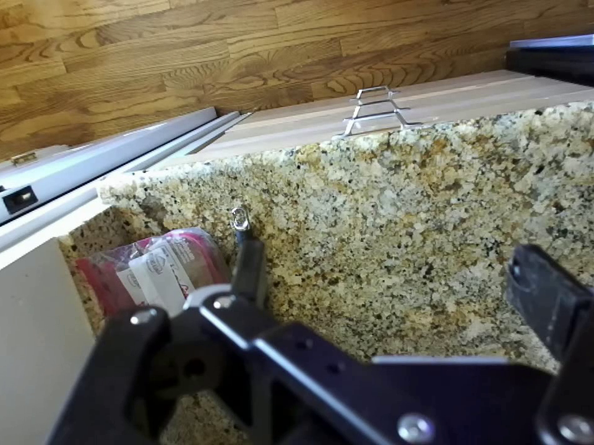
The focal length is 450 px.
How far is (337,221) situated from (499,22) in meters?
1.197

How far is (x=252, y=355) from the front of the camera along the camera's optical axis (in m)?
0.095

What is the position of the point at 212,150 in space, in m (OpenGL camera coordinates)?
(-0.144, 0.123, -0.779)

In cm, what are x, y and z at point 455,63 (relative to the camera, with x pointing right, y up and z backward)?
(52.5, 52.7, -149.2)

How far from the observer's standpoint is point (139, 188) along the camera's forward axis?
0.637m

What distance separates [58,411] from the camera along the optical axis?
0.550 meters

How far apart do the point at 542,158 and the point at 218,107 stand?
1292mm

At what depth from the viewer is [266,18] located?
4.982 ft

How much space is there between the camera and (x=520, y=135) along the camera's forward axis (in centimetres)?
53.6

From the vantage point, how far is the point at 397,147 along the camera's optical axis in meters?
0.566

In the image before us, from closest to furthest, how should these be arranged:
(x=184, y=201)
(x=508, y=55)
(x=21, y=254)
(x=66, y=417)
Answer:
(x=66, y=417) < (x=21, y=254) < (x=184, y=201) < (x=508, y=55)

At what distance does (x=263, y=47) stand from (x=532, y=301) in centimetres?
155.2

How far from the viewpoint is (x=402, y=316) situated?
25.18 inches

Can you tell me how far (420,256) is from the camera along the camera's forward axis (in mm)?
606

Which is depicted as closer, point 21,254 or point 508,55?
point 21,254

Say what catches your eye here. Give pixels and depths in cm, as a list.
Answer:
- granite counter (376, 204): 59.4 cm
- plastic-wrapped package (160, 265): 59.5 cm

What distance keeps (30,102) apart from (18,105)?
53 mm

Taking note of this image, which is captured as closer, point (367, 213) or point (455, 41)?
point (367, 213)
